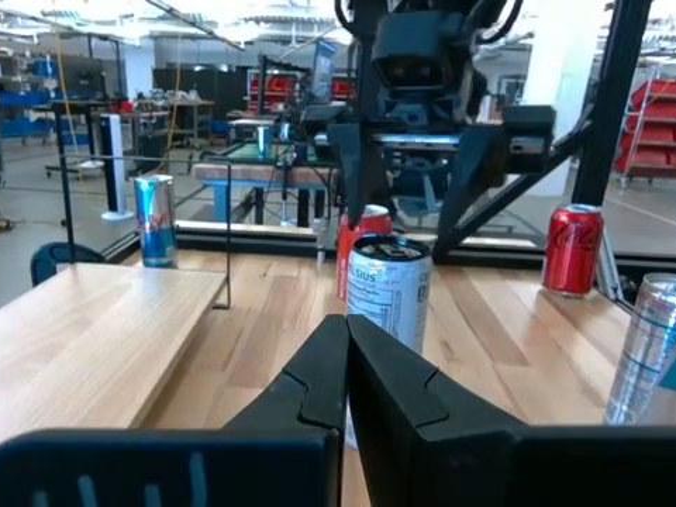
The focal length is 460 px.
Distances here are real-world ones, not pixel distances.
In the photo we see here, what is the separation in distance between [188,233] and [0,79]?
471.1 cm

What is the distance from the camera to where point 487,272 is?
765 millimetres

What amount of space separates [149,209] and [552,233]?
1.897ft

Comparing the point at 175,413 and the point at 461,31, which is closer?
the point at 461,31

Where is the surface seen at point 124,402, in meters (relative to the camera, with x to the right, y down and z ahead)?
(-0.151, 0.105, 0.311)

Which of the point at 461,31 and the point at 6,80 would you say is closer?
the point at 461,31

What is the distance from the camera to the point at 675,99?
184.29 inches

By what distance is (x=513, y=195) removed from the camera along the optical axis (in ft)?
2.400

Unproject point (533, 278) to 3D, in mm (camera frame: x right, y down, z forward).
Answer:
(309, 40, 747)

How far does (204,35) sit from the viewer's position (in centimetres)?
414.4

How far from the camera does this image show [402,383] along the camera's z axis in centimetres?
7.1

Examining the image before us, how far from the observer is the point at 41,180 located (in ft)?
16.032

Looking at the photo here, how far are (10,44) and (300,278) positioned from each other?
5005 millimetres

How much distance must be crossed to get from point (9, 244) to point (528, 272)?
12.807 feet

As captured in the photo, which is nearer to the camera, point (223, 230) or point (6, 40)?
point (223, 230)

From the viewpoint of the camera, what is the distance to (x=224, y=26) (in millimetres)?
4093

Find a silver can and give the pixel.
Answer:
(387,304)

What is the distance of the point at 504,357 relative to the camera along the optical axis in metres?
0.502
